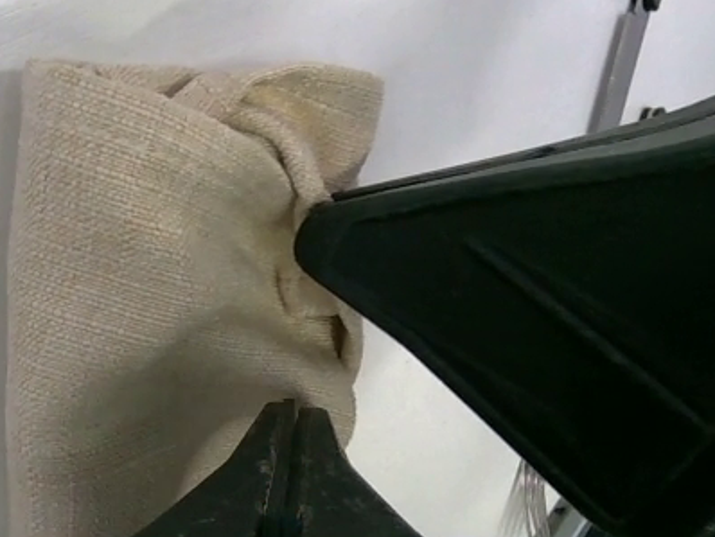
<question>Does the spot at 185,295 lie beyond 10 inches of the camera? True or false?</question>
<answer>False</answer>
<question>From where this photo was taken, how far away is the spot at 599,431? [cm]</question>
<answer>11.4 centimetres</answer>
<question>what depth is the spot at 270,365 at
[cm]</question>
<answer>15.7 centimetres</answer>
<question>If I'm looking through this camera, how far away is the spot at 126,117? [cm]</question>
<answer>11.7 centimetres</answer>
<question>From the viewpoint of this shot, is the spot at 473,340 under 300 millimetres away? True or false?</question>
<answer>True</answer>
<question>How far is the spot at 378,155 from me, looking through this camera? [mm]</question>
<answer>204 millimetres</answer>
